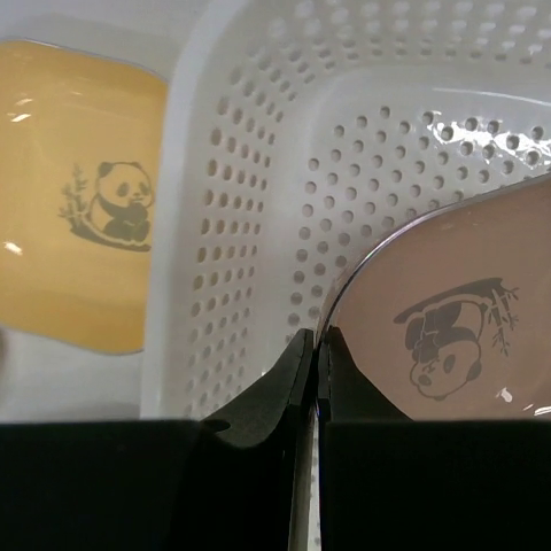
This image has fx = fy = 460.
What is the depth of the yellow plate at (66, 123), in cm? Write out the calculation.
Real size ≈ 14.1 cm
Opposite edges: (42, 334), (69, 51)
Size in the image = √((69 - 42)² + (334 - 51)²) = 284 px
Distance = focal length × real size / size in the image = 460 × 14.1 / 284 = 22.8 cm
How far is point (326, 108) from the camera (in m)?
0.215
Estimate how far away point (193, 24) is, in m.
0.229
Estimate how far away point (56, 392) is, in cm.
27.9
